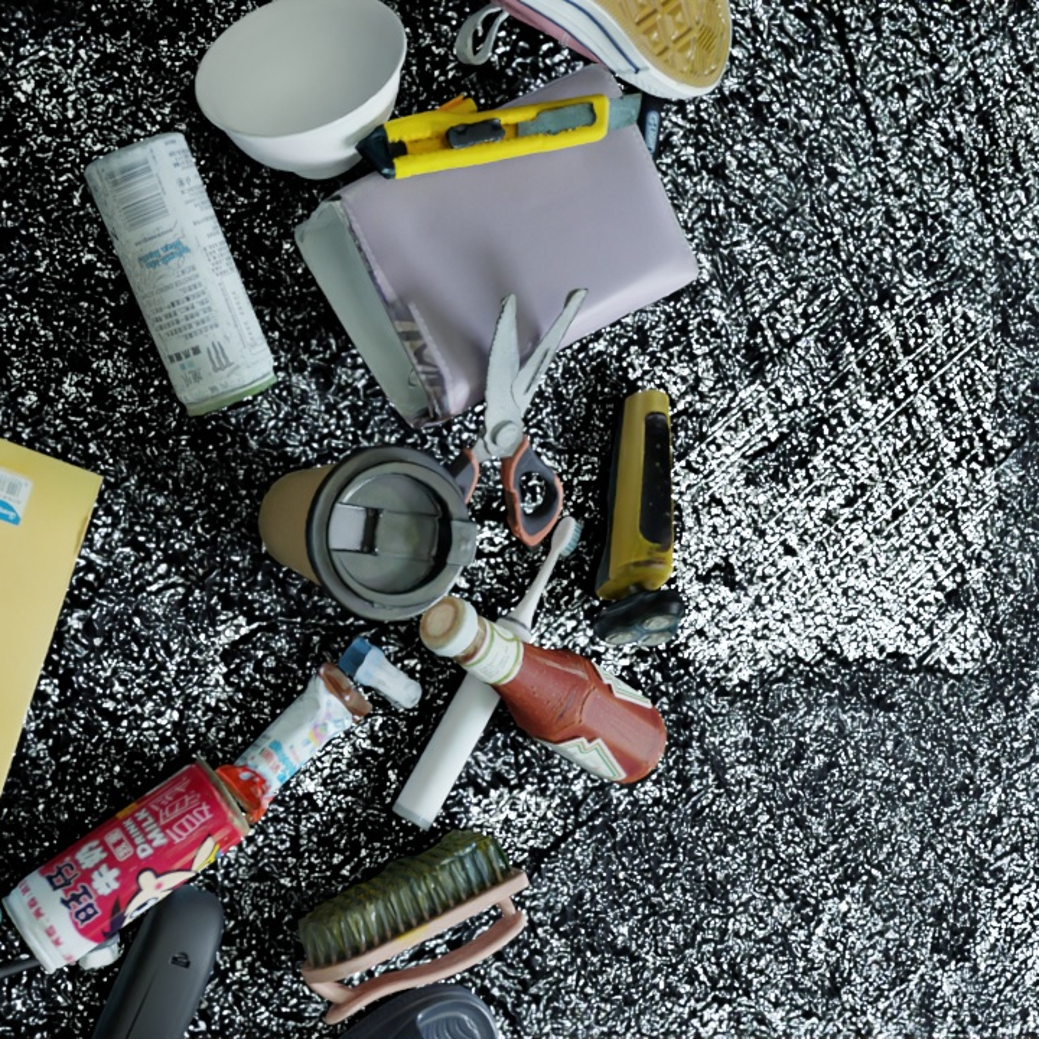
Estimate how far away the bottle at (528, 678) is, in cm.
81.5
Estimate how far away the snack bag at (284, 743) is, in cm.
79.3
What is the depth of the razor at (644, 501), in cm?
86.4
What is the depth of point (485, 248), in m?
0.734
